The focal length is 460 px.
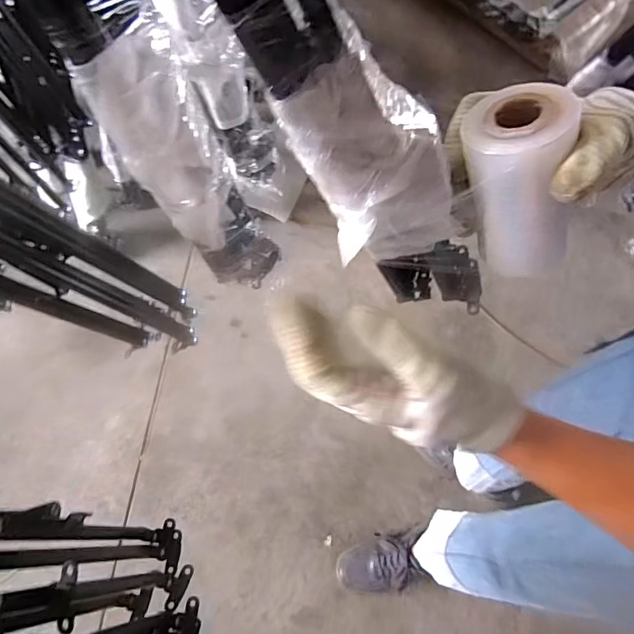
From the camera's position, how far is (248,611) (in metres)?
0.901

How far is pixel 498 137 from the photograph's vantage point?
0.767 feet

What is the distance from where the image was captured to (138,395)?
1.052 meters

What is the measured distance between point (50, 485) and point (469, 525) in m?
0.859

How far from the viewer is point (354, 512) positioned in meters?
1.016

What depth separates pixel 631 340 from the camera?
1.727ft

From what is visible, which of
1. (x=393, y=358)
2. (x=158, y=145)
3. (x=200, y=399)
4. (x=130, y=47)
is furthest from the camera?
(x=200, y=399)

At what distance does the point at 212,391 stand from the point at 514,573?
704mm

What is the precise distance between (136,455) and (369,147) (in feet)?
3.201

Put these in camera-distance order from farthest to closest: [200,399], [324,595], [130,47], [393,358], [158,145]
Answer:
[200,399]
[324,595]
[158,145]
[130,47]
[393,358]

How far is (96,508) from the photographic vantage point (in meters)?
0.954

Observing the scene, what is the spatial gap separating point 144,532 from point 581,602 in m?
0.536

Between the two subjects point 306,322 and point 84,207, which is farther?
point 84,207

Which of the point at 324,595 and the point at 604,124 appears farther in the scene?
the point at 324,595

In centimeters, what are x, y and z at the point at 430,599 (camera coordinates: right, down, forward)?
(23.4, 58.1, 94.4)

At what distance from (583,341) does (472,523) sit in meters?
0.734

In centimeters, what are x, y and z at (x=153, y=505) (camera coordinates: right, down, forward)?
(-34.5, 39.7, 97.0)

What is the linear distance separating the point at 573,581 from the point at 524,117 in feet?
1.813

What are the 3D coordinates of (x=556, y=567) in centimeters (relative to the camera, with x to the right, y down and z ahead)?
(28.6, 29.9, 54.8)

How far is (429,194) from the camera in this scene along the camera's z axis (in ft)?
0.818

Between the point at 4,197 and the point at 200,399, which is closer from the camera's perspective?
the point at 4,197

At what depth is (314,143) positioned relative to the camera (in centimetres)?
21.3

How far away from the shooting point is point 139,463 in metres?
0.999
